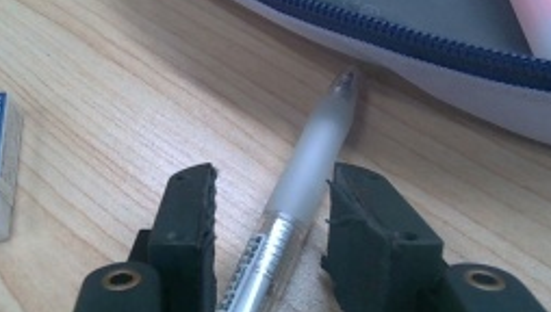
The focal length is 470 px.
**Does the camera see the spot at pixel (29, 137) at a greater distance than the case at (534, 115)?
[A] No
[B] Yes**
B

